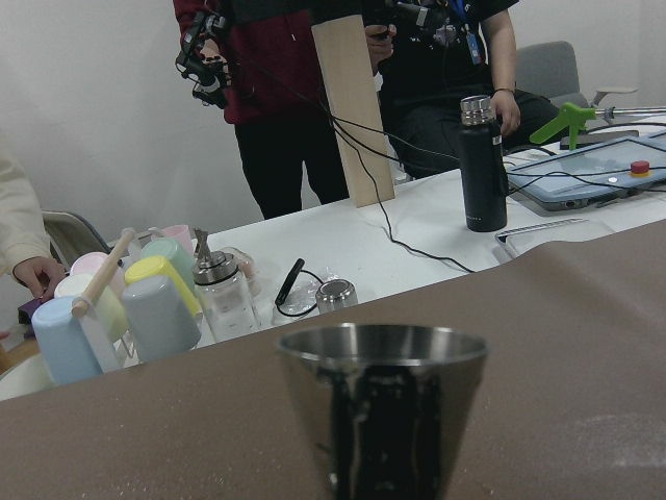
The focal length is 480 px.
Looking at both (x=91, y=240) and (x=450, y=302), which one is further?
(x=91, y=240)

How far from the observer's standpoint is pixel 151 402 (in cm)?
44.0

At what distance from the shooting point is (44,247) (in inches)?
39.45

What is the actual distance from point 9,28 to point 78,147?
1.659ft

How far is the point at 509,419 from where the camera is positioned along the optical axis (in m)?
0.336

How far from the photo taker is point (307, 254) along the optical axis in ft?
3.056

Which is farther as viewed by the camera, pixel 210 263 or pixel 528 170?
pixel 528 170

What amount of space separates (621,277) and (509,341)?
0.141 meters

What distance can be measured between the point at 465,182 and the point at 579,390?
542 mm

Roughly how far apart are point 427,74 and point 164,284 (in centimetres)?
115.5

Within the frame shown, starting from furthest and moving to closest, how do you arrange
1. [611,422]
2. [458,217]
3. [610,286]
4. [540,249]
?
[458,217] > [540,249] > [610,286] > [611,422]

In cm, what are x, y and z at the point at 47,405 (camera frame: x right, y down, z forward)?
(-27.9, 14.9, 47.0)

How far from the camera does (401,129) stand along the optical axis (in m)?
1.406

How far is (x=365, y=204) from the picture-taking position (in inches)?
43.39

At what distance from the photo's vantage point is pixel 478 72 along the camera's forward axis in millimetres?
1449

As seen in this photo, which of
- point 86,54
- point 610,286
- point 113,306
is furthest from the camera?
point 86,54

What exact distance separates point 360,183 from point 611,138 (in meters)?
0.577

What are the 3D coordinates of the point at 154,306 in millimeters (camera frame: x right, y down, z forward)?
(-195, 59, 529)

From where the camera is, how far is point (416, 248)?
0.853 m

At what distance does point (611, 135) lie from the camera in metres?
1.102

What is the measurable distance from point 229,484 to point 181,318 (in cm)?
24.9

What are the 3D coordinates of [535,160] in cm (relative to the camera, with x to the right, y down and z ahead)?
(42.6, -19.4, 102.0)

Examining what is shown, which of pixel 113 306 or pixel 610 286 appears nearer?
pixel 610 286
